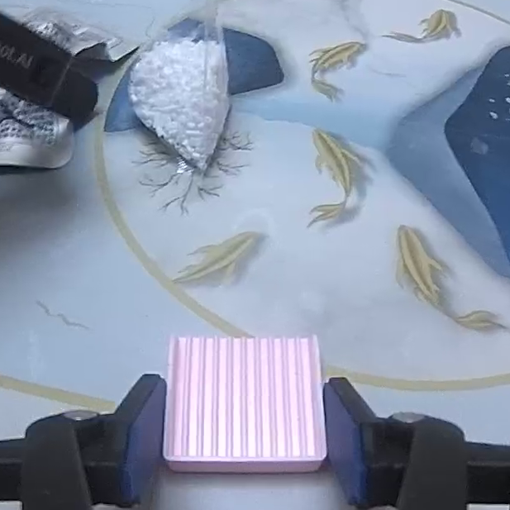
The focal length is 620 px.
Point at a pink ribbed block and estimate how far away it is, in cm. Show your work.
Position in the image: (244, 399)
Opposite edges: (245, 338), (245, 471)
Apparent span = 471 − 338 = 133 px
Actual span ≈ 3.5 cm
Depth = focal length × actual span ÷ apparent span = 620 × 3.5 ÷ 133 = 16.3 cm
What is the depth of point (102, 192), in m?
0.226
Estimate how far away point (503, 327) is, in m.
0.191
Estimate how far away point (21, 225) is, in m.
0.216
